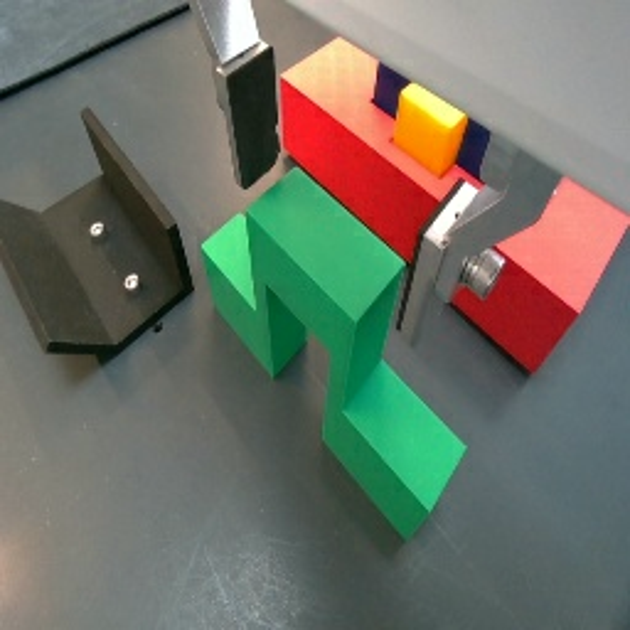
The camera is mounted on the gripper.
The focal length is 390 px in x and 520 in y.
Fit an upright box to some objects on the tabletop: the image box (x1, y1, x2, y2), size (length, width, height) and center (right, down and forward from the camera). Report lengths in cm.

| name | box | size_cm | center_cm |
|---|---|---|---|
| green block | [202, 170, 465, 539] | [15.6, 3.3, 9.9] | [0.0, 0.7, 19.2] |

